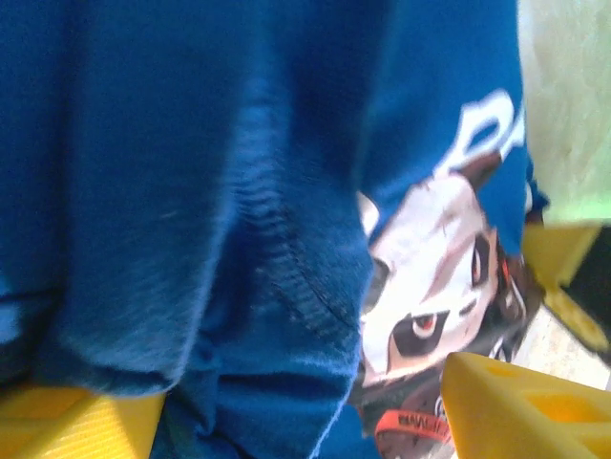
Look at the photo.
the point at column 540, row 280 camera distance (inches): 7.3
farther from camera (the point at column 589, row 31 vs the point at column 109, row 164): point at column 589, row 31
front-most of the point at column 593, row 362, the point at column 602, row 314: point at column 602, row 314
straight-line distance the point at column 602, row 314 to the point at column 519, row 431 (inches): 5.3
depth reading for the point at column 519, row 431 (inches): 2.5
